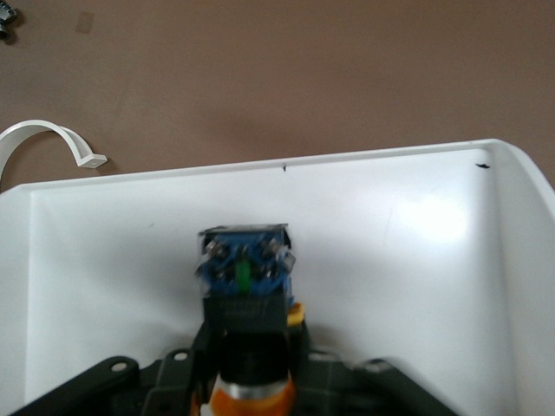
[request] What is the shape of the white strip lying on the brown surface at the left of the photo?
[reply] The white strip is curved like a hook.
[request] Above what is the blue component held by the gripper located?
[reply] Above the white container
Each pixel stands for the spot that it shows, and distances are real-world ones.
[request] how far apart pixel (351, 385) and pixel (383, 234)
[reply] 7.6 centimeters
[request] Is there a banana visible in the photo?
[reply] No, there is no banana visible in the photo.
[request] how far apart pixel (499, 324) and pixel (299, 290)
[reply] 9.4 centimeters
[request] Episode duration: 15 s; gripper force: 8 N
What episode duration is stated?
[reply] The stated episode duration is 15 s.
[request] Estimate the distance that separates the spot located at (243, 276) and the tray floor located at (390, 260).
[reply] 7.6 centimeters
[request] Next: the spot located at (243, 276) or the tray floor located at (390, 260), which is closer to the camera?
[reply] The spot located at (243, 276)
